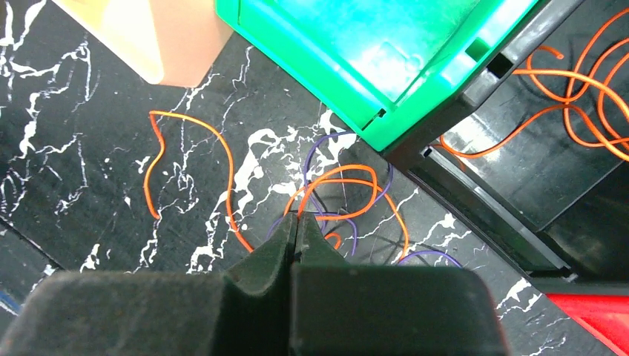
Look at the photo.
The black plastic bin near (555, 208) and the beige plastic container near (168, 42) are 24 centimetres apart.
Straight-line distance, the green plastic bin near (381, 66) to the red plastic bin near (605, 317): 18 centimetres.
